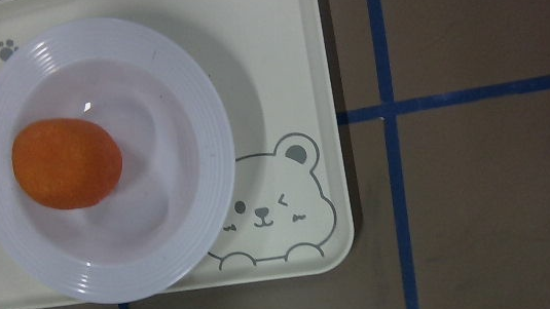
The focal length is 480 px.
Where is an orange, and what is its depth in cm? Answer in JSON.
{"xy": [67, 158], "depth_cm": 33.5}
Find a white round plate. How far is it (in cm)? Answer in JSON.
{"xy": [110, 73], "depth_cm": 37.4}
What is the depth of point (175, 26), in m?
0.385
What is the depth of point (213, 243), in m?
0.370
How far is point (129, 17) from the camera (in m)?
0.391
